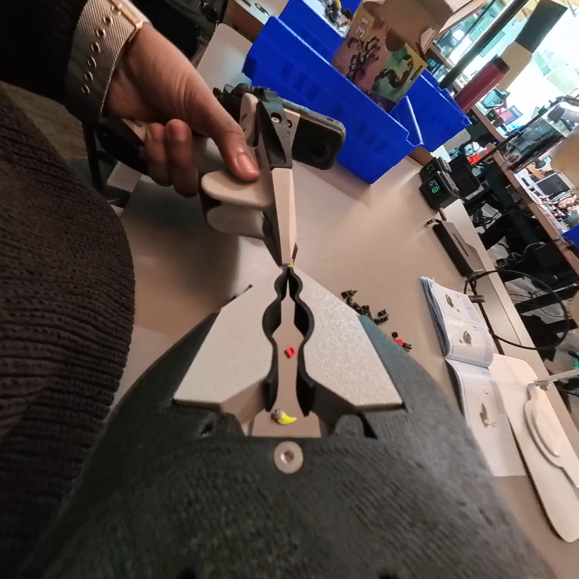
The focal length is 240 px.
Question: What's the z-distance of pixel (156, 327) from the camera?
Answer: Roughly 17.8 cm

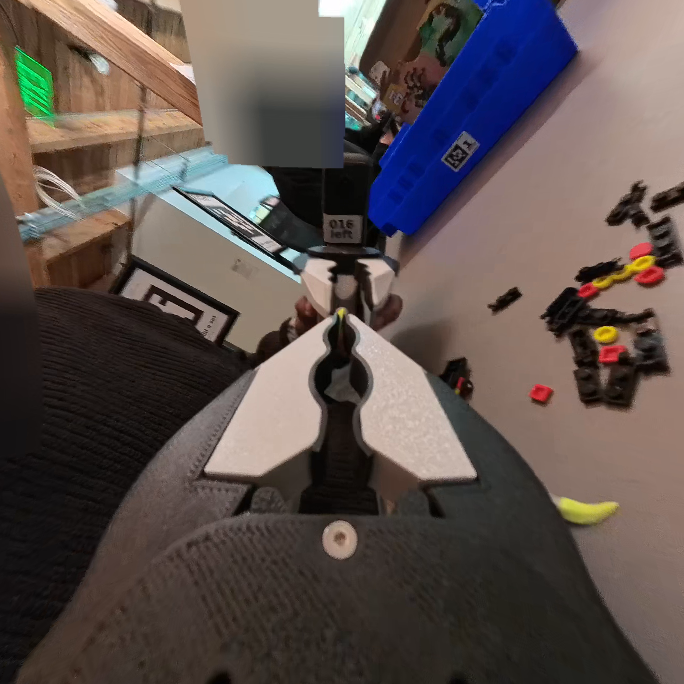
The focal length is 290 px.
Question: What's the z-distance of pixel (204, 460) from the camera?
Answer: Roughly 6.7 cm

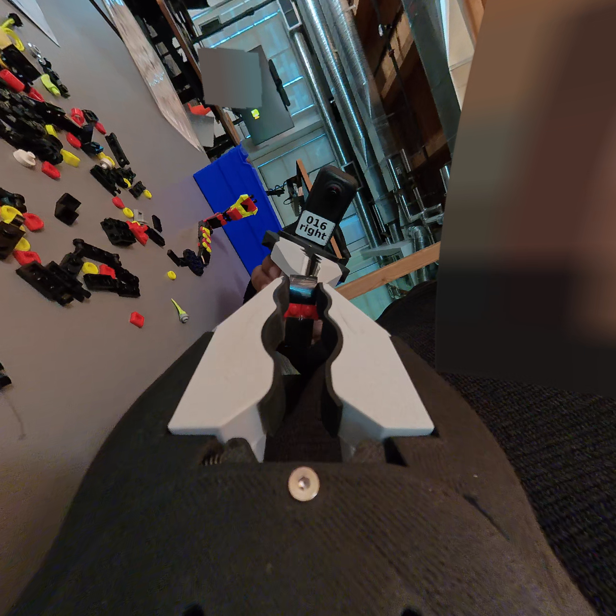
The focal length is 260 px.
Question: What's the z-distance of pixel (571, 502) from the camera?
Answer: Roughly 13.7 cm

